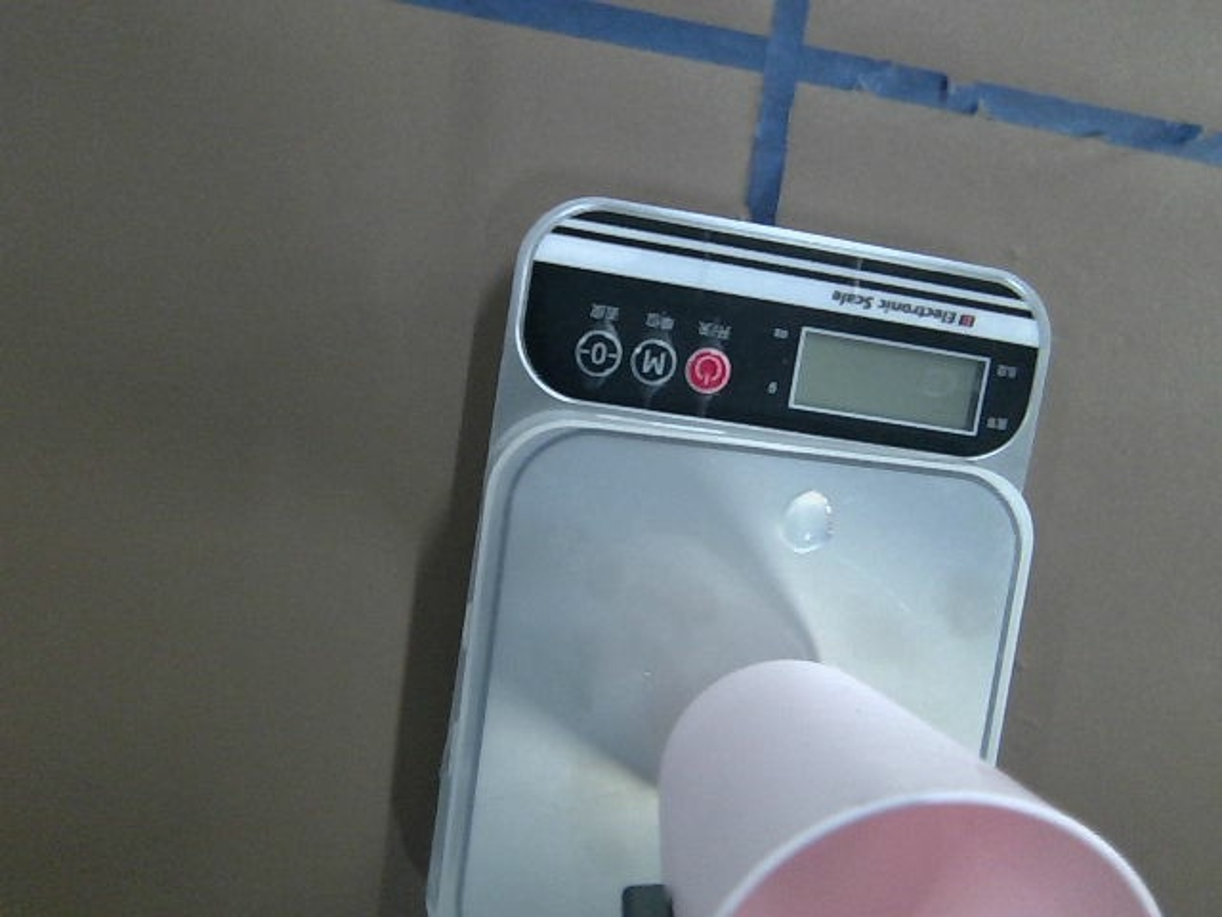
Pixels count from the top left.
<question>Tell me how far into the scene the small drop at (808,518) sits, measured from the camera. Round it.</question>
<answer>23 centimeters</answer>
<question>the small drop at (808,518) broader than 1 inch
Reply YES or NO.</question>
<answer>NO</answer>
